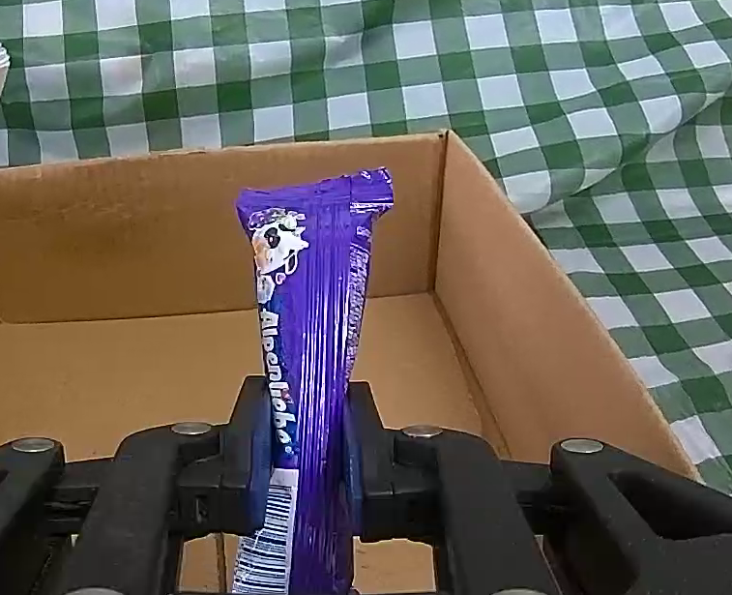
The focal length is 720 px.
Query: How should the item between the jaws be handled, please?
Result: Gently, to avoid crushing or tearing it
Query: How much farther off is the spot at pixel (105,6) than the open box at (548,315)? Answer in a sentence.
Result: The spot at pixel (105,6) sits deeper in the scene than the open box at (548,315), by 0.247 m.
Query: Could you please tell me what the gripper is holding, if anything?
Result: A purple Alpenliebe packet
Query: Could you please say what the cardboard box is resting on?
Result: A green and white checkered cloth
